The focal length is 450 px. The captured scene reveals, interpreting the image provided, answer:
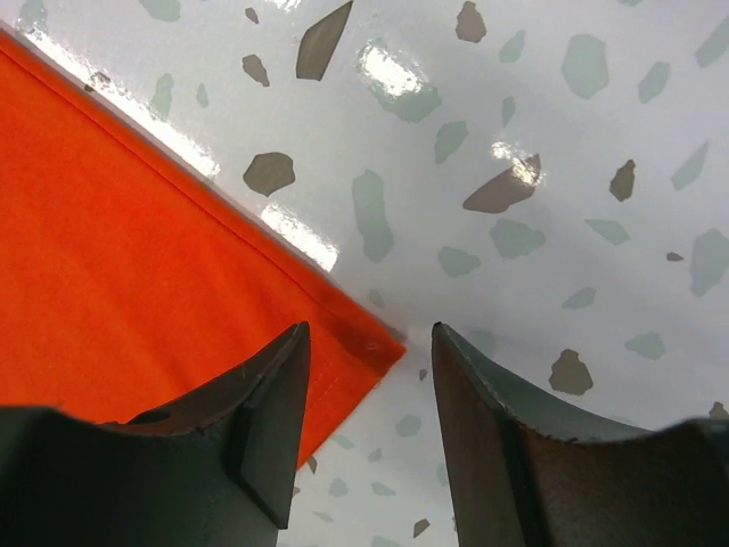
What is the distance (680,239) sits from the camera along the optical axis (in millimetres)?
144

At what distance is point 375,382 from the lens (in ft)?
0.585

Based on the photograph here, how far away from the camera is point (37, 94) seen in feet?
0.516

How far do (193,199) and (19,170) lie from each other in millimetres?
70

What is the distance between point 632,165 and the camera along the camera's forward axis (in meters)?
0.139

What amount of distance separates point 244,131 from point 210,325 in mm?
77

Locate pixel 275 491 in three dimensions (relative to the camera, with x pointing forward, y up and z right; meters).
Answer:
(0.100, -0.047, -0.022)

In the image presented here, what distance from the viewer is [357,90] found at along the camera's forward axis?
14.3 centimetres

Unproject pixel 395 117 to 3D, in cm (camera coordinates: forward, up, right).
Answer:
(14.4, 5.2, 0.7)

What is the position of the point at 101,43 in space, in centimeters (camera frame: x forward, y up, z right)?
(15.0, 8.0, -9.2)

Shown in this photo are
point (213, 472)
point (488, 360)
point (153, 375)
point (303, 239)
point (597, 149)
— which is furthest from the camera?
point (153, 375)

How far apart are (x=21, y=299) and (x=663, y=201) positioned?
0.250 metres

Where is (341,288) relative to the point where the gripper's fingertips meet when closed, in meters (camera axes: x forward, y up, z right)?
(0.018, 0.015, -0.011)

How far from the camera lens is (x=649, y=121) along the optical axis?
5.27 inches

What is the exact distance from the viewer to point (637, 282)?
15.1cm

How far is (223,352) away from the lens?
183 millimetres

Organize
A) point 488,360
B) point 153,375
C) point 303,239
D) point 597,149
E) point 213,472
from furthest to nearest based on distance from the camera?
point 153,375
point 303,239
point 597,149
point 488,360
point 213,472

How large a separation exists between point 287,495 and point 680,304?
0.459ft

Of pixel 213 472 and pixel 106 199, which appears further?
pixel 106 199

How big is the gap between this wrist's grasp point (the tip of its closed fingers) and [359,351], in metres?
0.027

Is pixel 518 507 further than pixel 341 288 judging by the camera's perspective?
No

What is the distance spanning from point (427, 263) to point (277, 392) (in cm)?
7.8

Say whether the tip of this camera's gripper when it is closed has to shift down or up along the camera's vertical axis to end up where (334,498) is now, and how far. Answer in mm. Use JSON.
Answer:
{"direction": "down", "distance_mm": 81}

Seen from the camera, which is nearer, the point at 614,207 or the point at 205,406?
the point at 205,406

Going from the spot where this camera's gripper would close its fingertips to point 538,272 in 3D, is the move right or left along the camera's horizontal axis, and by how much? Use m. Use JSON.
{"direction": "right", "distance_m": 0.058}

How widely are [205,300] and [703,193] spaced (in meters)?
0.177

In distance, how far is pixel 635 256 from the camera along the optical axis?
0.485ft
